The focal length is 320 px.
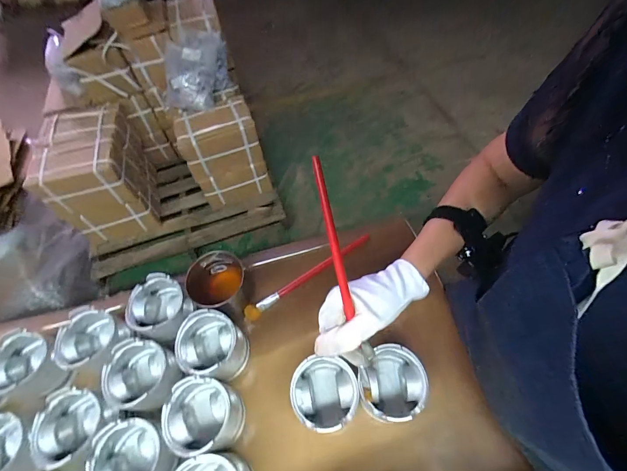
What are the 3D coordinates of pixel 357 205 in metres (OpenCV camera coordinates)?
(0.246, -0.170, 1.805)

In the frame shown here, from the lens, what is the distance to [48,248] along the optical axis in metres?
1.512

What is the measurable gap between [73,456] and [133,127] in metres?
1.616

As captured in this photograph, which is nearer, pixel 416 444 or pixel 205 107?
pixel 416 444

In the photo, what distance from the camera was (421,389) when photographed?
0.431 metres

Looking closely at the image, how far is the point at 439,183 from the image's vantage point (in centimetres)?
198.5

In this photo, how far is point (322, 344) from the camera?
32.4cm

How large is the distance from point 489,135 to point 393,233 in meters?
2.020

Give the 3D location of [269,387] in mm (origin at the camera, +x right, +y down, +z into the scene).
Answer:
(-72, 250, 531)

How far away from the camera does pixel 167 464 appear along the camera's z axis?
1.475 ft

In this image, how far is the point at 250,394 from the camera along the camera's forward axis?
562mm

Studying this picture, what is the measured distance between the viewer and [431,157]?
202.8cm

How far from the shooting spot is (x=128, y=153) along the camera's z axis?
1.524 metres

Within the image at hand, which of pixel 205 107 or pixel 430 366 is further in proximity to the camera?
pixel 205 107

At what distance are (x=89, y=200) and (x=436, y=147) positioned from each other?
6.241ft

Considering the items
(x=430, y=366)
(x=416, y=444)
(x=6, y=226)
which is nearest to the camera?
(x=416, y=444)

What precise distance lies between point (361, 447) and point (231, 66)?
1794mm

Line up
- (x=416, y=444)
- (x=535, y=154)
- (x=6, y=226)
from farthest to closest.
(x=6, y=226) → (x=416, y=444) → (x=535, y=154)

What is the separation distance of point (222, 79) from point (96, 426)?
1471 millimetres

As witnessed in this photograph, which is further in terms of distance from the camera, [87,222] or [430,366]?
[87,222]

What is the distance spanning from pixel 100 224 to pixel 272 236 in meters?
0.798

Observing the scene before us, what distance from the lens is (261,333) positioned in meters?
0.567

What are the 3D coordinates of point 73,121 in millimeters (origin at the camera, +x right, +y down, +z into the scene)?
(-1067, -508, 1436)
